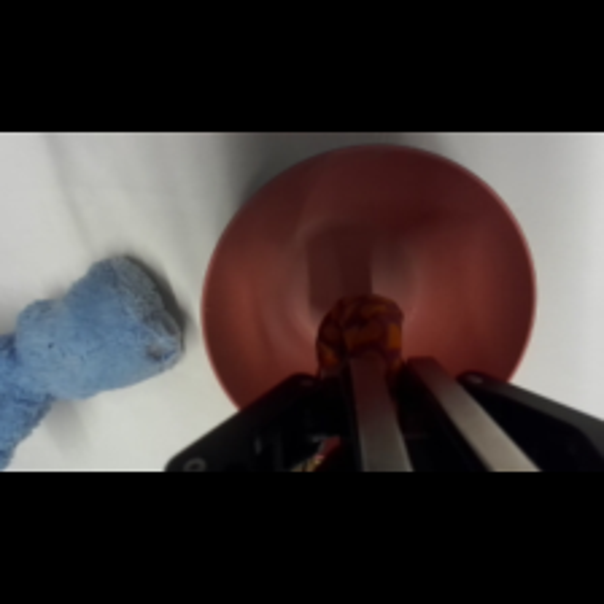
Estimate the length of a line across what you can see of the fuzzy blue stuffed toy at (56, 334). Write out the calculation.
Physical size ≈ 6.5 cm
Edges: (37, 302), (94, 394)
Size in pixels = √((94 − 37)² + (394 − 302)²) = 108 px
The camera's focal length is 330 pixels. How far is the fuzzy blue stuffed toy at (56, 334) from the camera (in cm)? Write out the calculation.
Distance = focal length × physical size ÷ size in pixels = 330 × 6.5 ÷ 108 = 19.9 cm
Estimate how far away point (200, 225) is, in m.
0.213
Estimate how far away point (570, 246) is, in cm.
21.3
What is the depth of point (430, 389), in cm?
9.5
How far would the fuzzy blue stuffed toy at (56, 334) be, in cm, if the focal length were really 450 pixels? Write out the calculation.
Distance = focal length × physical size ÷ size in pixels = 450 × 6.5 ÷ 108 = 27.1 cm
